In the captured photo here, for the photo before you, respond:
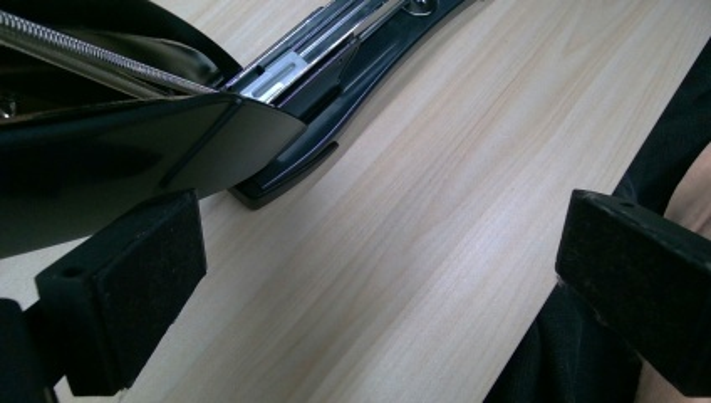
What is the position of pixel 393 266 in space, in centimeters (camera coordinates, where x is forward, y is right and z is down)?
(17.0, 1.8, 3.0)

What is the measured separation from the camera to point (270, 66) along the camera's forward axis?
14.0cm

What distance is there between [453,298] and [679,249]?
0.11 meters

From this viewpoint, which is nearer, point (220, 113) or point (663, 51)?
point (220, 113)

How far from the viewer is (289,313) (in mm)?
159

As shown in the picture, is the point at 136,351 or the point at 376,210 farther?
the point at 376,210

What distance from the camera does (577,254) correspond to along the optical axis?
8.7cm

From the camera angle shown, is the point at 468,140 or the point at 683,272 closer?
the point at 683,272

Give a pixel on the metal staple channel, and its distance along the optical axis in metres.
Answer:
(336,51), 0.148 metres

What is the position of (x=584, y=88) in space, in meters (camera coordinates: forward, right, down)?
(0.211, 0.133, -0.066)

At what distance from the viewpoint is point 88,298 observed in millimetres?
54

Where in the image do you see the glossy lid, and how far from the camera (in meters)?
(126,141), 0.068 meters

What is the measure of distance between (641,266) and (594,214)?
0.048 feet

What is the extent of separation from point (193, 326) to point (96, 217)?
0.329ft

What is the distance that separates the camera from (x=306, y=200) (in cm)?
17.2

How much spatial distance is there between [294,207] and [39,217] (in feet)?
0.36

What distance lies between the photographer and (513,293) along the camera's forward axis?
0.17m

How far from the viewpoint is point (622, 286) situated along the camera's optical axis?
7.5 cm

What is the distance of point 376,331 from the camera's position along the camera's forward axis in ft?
0.53
